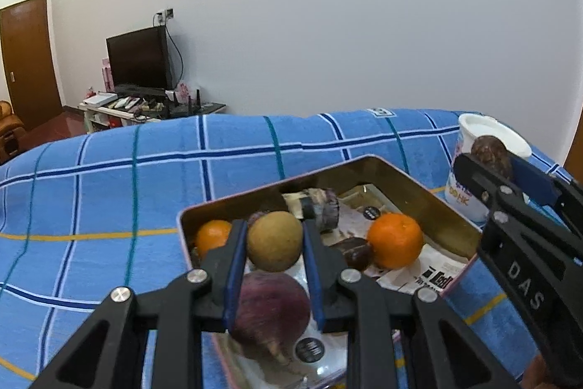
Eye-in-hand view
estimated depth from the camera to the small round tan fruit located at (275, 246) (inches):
4
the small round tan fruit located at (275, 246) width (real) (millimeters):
24
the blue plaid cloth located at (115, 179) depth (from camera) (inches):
9
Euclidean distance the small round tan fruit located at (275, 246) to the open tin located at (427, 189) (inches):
7
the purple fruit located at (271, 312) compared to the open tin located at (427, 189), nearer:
purple fruit
